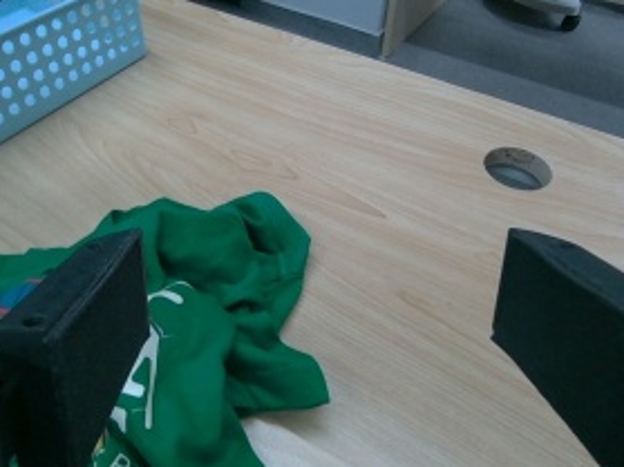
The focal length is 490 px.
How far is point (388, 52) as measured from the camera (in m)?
1.55

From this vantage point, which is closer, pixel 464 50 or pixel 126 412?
pixel 126 412

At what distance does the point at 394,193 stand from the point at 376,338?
0.12 meters

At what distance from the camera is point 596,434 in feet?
0.25

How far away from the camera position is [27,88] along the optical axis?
14.66 inches

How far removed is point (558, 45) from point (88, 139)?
169.7 cm

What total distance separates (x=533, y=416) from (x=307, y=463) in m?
0.12

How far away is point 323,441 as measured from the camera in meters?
0.24

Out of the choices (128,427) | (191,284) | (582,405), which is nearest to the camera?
(582,405)

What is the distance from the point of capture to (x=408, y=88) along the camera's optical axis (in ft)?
1.46

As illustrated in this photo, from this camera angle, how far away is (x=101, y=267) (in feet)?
0.26

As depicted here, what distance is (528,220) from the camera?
343 mm

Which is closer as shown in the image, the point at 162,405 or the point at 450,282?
the point at 162,405

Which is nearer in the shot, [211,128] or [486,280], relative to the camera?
[486,280]

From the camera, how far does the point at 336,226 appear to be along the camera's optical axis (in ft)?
1.09

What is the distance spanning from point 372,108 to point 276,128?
3.45 inches

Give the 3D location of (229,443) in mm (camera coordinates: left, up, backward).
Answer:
(37, -95, -218)

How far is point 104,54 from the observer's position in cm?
42.1

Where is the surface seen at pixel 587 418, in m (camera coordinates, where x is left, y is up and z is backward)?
(-0.042, -0.029, -0.078)

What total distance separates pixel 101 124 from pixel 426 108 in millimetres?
277

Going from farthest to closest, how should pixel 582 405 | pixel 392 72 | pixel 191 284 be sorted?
1. pixel 392 72
2. pixel 191 284
3. pixel 582 405

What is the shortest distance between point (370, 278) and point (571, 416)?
224mm

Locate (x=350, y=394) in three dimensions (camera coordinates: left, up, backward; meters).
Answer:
(-0.019, -0.084, -0.256)
